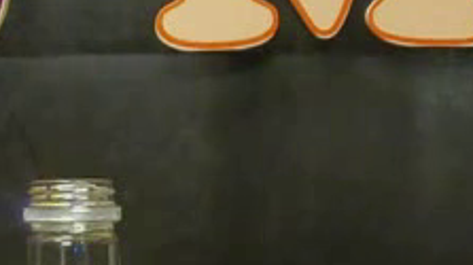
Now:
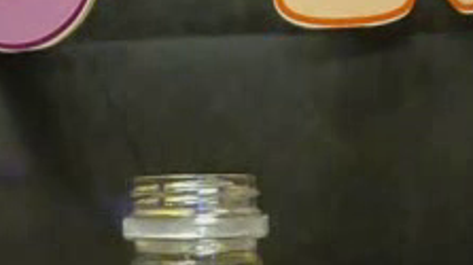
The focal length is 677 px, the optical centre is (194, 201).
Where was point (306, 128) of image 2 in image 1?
[181, 136]
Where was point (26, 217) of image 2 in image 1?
out of view
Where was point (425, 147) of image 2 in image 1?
[282, 153]
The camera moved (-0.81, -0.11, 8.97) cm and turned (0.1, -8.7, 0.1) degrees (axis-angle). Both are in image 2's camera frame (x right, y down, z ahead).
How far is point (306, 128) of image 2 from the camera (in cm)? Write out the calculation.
Match in image 1: (181, 136)
Lens distortion: too large to triangulate
Depth by eye ≈ 53.4 cm
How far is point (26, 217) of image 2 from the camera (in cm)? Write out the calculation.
Match in image 1: out of view, so can't triangulate
Depth by eye ≈ 61.9 cm
